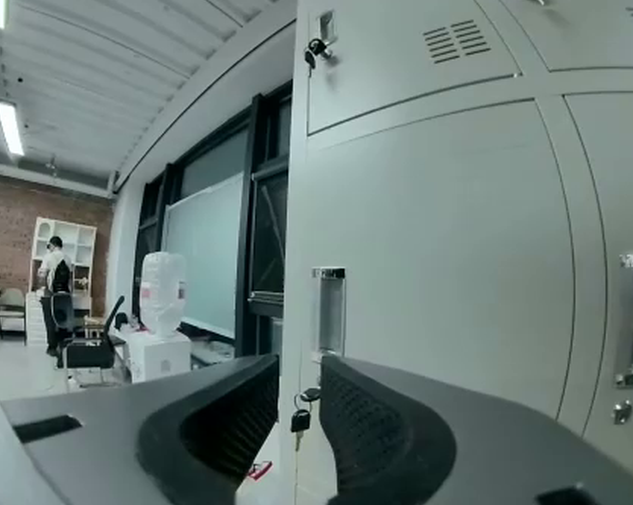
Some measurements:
1. Is the spot at pixel (313, 120) further back in the scene than the spot at pixel (155, 84)? Answer yes or no.
no
2. The spot at pixel (313, 120) to the spot at pixel (155, 84), how far (inches)?
approximately 93.7 inches
3. Which is more close to camera, the spot at pixel (97, 226) or the spot at pixel (450, 258)?
the spot at pixel (450, 258)
4. From where this photo was taken, how far away is the spot at pixel (217, 267) (inches)?
approximately 67.5 inches
5. Say the depth of the spot at pixel (378, 38). Report lengths in inches.
approximately 9.4 inches
6. From this vantage point, how far off is the spot at pixel (314, 90) (inches)?
approximately 11.5 inches
